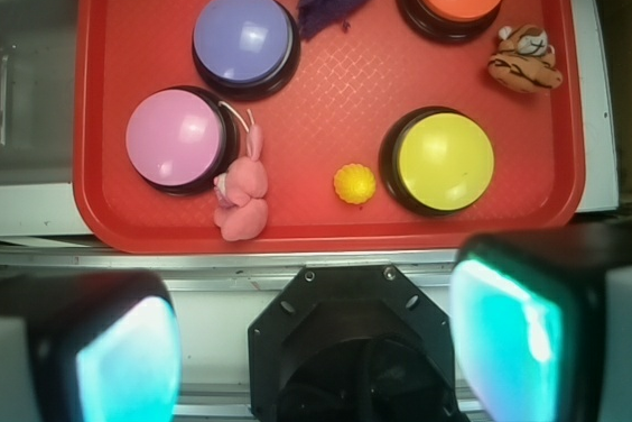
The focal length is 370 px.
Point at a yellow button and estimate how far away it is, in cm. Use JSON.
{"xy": [445, 159], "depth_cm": 25.9}
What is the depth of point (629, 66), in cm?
29.6
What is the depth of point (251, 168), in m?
0.26
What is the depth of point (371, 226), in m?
0.29
